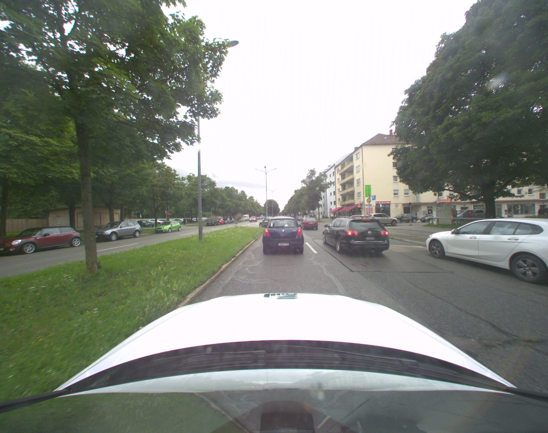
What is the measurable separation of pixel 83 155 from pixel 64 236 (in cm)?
1316

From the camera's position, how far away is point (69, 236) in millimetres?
13329

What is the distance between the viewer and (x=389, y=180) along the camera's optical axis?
131 feet

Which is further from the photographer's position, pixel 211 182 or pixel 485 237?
pixel 211 182

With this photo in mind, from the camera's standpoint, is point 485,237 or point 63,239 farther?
point 63,239

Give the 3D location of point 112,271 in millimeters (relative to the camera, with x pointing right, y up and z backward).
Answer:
(-3805, -1281, -4716)

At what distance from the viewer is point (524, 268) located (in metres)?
4.70

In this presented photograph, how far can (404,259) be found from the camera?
22.5ft

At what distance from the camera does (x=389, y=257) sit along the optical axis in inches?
280

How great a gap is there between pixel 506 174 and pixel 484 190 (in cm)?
1110

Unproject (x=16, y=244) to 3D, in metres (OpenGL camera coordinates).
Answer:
(-13.77, -1.54, -10.82)

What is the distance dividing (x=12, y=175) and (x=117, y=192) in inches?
550

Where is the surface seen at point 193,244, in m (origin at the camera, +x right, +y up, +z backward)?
(-3.90, -1.34, -9.47)

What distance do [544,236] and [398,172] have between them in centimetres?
1649

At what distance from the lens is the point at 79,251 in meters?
10.8

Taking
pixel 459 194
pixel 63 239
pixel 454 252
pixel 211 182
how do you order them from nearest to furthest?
pixel 454 252
pixel 63 239
pixel 459 194
pixel 211 182

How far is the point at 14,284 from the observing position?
4.30 metres

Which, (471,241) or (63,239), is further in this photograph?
(63,239)

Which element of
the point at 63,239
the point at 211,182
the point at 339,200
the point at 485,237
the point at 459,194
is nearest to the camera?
the point at 485,237

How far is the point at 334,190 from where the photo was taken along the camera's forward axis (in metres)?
60.5

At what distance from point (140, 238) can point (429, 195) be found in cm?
4547

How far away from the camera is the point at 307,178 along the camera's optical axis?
45008 millimetres

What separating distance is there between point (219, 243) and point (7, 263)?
8512 millimetres
